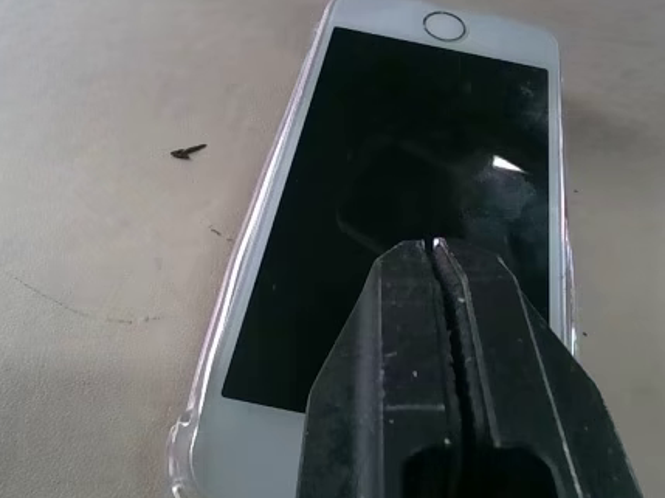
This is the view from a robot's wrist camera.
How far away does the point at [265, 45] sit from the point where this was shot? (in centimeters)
Maybe 15.5 cm.

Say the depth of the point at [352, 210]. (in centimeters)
It's 12.4 cm away.

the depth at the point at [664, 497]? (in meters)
Maybe 0.093 m.

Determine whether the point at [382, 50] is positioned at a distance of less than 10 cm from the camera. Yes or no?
No

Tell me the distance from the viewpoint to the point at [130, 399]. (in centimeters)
9.9 cm.

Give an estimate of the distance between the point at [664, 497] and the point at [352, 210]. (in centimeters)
The distance is about 7.4 cm.

